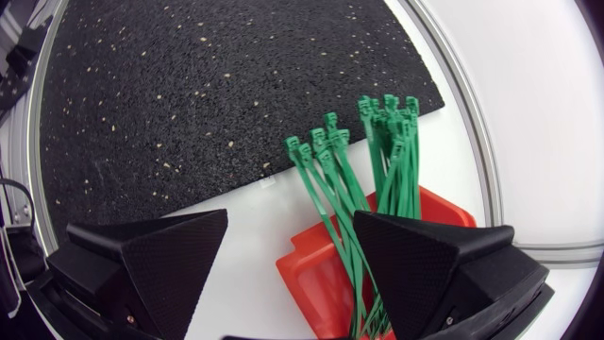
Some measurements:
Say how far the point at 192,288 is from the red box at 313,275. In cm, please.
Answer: 15.8 centimeters.
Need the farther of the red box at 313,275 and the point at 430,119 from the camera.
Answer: The point at 430,119.
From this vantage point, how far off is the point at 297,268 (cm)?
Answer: 13.3 centimeters.
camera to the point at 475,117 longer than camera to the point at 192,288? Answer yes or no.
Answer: Yes.
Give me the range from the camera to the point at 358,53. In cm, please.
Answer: 24.8 centimeters.
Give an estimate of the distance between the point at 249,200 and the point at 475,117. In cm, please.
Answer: 42.3 centimeters.
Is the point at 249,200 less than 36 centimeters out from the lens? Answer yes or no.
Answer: Yes.
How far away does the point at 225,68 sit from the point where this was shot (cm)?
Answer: 19.9 centimeters.
